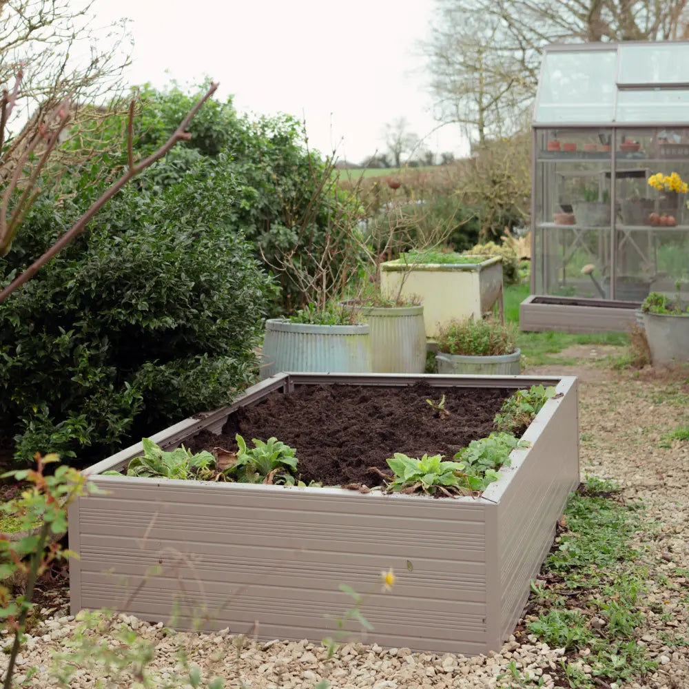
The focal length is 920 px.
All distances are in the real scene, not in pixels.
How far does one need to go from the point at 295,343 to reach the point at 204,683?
3.06 m

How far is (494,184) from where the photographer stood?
1627cm

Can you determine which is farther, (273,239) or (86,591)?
(273,239)

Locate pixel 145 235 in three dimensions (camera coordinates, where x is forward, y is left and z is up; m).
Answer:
(4.30, 0.93, 0.51)

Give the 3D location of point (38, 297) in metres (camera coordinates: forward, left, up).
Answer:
(4.14, 1.38, 0.21)

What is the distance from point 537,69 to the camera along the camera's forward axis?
19.1 m

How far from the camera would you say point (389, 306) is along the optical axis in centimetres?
712

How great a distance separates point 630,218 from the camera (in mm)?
10992

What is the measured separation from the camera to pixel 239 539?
309 centimetres

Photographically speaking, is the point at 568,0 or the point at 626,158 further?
the point at 568,0

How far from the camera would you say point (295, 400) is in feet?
16.1

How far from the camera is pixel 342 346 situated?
5.57 metres

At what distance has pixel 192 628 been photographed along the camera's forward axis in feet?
10.3

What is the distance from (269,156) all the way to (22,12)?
12.8 ft

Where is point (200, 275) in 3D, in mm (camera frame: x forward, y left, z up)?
(4434, 693, 331)

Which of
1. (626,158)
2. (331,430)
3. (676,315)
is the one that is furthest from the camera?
(626,158)

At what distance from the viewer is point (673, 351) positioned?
7887 millimetres

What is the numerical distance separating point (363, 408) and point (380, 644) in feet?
6.23

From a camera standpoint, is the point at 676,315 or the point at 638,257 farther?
the point at 638,257

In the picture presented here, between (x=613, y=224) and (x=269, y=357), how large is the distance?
6.71 m

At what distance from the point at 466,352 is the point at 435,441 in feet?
10.2

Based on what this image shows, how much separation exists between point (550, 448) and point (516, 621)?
105cm

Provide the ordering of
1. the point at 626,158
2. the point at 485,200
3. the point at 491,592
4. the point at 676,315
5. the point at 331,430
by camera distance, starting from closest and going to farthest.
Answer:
the point at 491,592, the point at 331,430, the point at 676,315, the point at 626,158, the point at 485,200
